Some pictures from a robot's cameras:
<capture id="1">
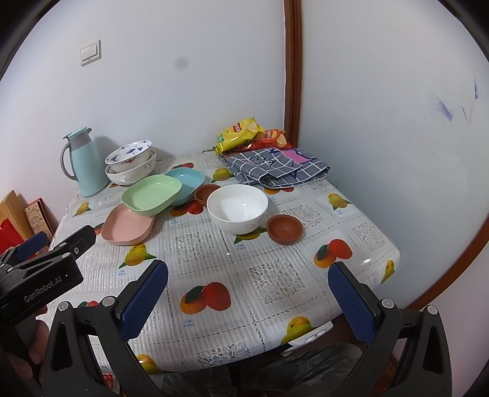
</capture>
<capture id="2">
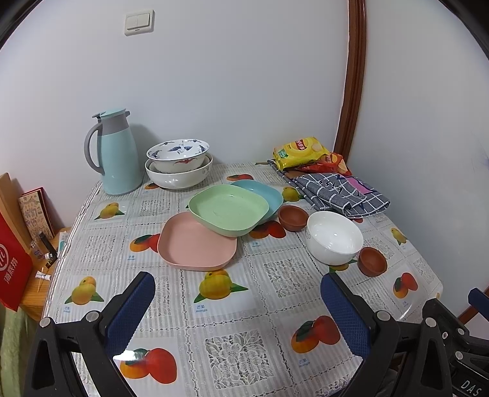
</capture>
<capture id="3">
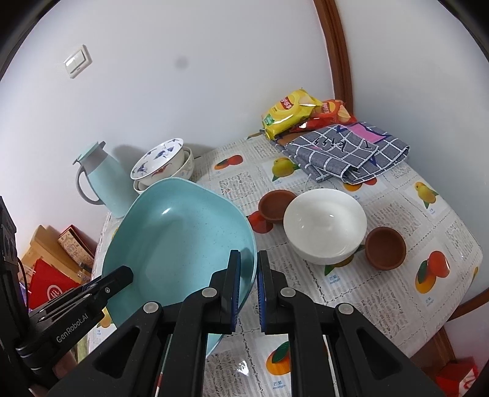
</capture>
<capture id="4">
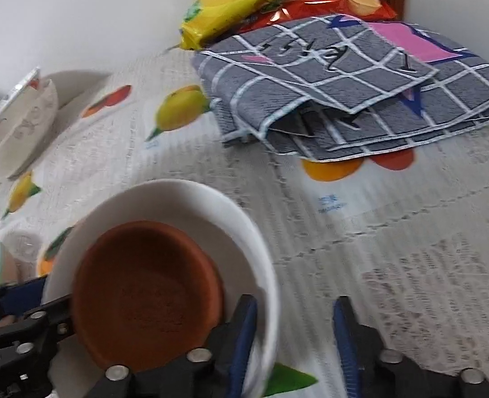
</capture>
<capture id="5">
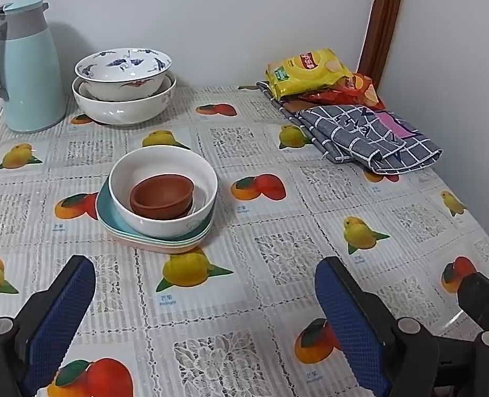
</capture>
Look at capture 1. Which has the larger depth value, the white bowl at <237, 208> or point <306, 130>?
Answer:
The more distant is point <306, 130>.
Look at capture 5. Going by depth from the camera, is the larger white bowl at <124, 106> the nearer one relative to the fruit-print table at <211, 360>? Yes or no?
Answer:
No.
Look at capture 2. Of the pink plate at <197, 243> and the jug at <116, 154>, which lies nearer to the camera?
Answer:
Going with the pink plate.
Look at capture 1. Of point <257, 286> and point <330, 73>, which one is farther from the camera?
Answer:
It's point <330, 73>.
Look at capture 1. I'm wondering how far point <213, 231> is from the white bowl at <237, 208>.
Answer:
Just about 7 cm.
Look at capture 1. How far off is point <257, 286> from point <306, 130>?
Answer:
70 cm or so.
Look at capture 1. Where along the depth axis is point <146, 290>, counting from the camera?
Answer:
About 8 cm.
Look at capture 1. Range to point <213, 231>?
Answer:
39 cm, roughly.
